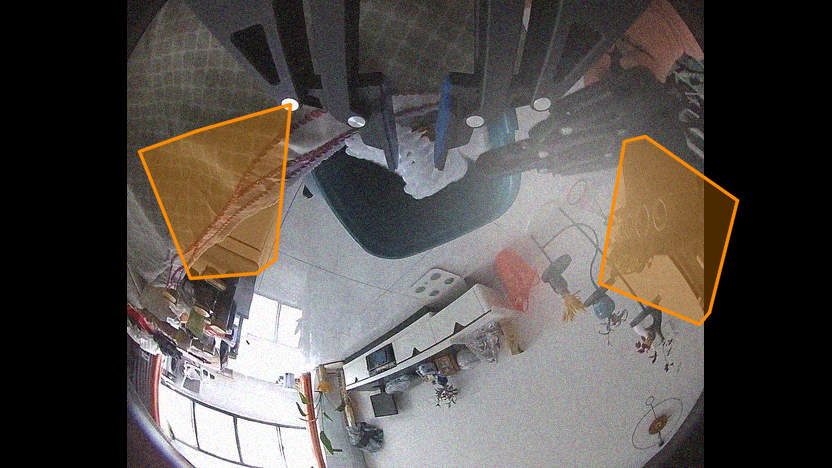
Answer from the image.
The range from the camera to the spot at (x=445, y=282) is 1.52 m.
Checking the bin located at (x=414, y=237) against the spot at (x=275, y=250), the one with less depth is the bin located at (x=414, y=237).
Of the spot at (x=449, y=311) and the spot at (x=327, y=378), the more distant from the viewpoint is the spot at (x=327, y=378).
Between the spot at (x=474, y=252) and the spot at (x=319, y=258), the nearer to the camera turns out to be the spot at (x=319, y=258).
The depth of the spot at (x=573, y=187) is 1.28 m.
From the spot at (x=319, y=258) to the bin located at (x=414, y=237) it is 1.01 m.
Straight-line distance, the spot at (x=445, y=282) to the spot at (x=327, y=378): 2.26 m.
